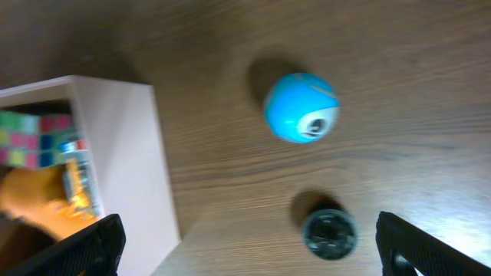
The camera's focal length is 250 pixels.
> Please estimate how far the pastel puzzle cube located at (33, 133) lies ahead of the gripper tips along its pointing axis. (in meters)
roughly 0.156 m
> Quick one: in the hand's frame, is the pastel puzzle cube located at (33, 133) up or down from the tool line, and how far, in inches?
1.2 in down
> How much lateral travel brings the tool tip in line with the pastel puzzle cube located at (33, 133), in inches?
8.4 in to the left
